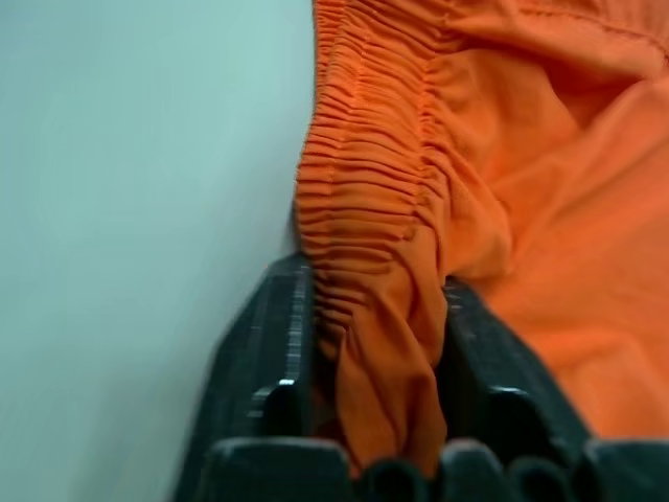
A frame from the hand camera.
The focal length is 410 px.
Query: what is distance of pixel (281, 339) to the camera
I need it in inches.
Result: 2.6
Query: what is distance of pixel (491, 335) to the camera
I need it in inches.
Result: 2.7
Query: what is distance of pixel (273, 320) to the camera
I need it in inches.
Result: 2.7
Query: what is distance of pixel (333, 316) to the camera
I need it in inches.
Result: 3.1
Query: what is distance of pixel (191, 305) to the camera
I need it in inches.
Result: 3.6
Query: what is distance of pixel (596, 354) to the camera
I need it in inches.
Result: 3.9
